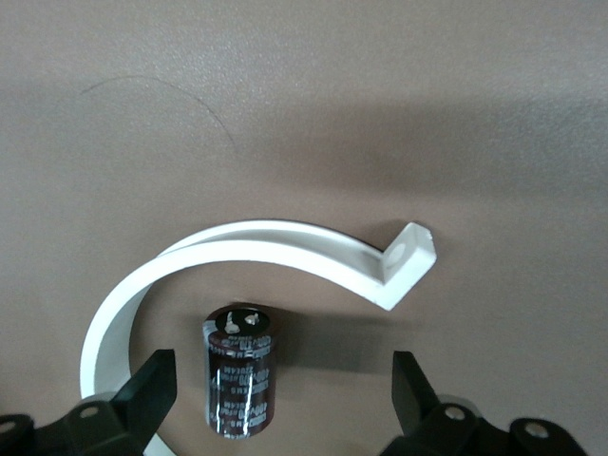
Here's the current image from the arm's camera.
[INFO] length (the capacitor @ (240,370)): 0.05m
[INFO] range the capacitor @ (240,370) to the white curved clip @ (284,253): 0.05m
